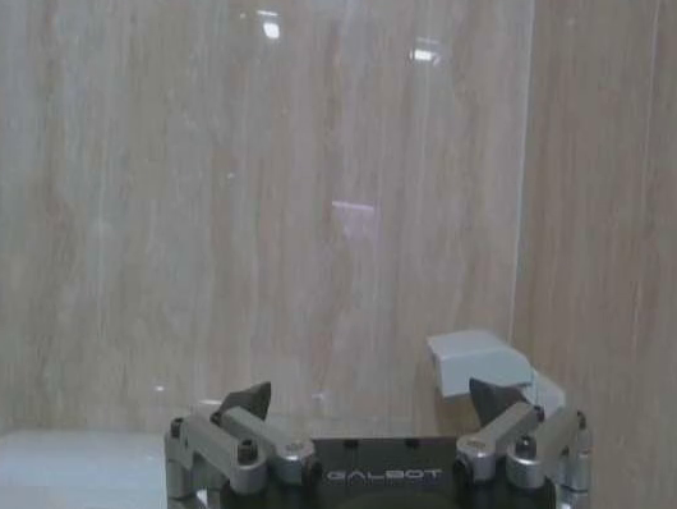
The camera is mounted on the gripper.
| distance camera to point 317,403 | 58.3 cm |
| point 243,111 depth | 58.9 cm |
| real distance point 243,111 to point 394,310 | 29.6 cm |
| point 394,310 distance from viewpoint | 58.9 cm |
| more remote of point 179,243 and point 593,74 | point 179,243 |
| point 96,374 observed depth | 58.0 cm |
